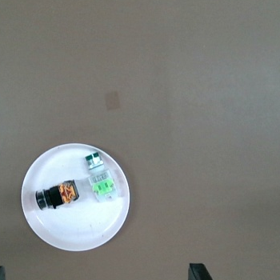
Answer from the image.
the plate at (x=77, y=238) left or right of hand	Left.
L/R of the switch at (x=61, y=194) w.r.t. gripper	Left.
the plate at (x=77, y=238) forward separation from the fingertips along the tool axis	14.7 inches.
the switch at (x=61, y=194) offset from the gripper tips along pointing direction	13.7 inches.
